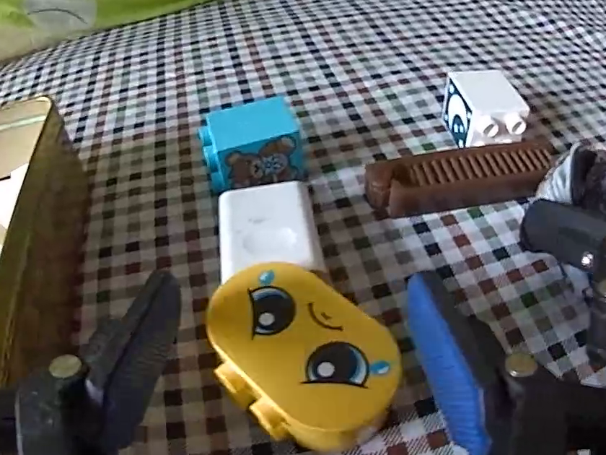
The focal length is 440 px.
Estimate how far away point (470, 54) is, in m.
0.293
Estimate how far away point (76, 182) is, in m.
0.198
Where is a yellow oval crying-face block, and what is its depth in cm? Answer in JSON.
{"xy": [306, 361], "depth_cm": 11.2}
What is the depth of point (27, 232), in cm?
13.7
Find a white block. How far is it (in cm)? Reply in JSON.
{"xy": [266, 224], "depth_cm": 16.3}
